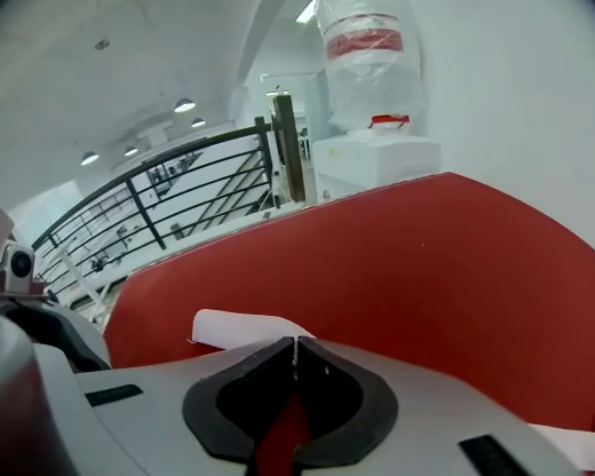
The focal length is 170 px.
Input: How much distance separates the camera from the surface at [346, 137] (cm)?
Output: 42.3
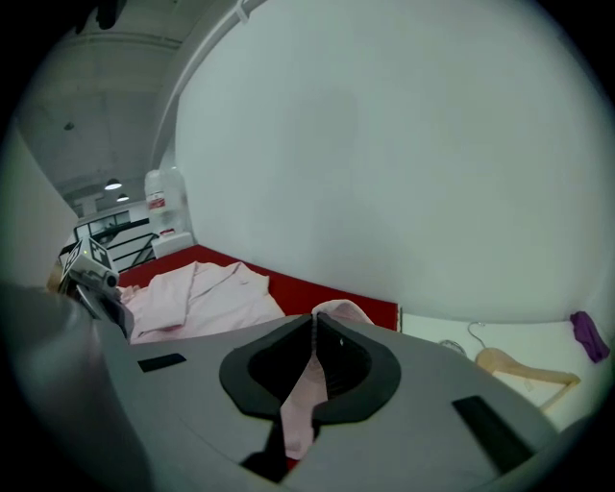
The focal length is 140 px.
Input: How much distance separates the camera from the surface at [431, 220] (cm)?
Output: 22.7
